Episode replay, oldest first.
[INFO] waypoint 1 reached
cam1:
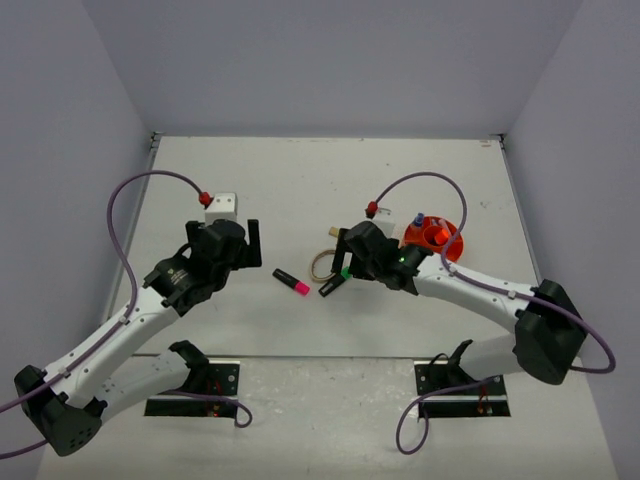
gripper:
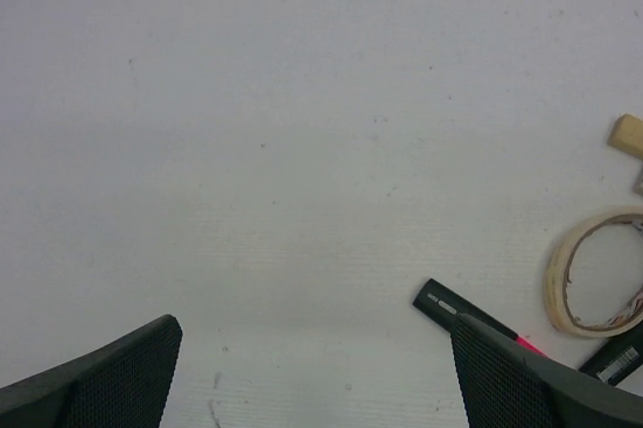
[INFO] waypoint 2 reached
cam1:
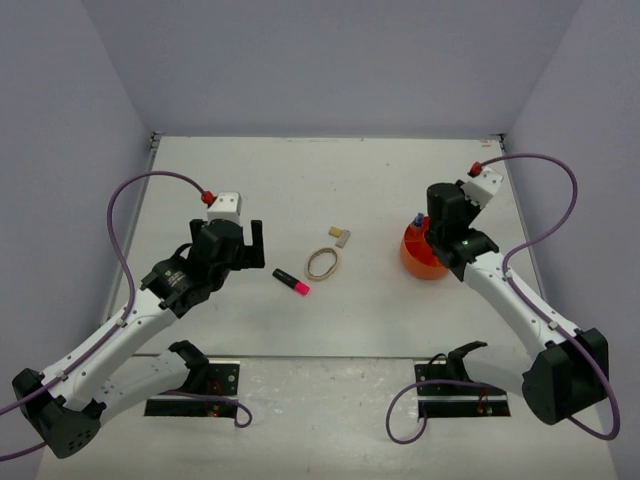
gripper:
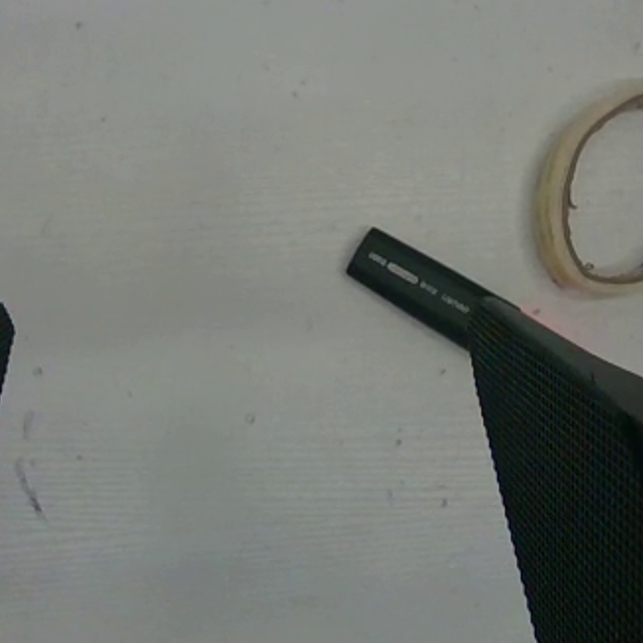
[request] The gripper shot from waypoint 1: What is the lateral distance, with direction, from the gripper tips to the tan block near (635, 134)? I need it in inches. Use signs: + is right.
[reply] 9.1
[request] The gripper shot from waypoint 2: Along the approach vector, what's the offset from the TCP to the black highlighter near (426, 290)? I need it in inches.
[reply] 4.6
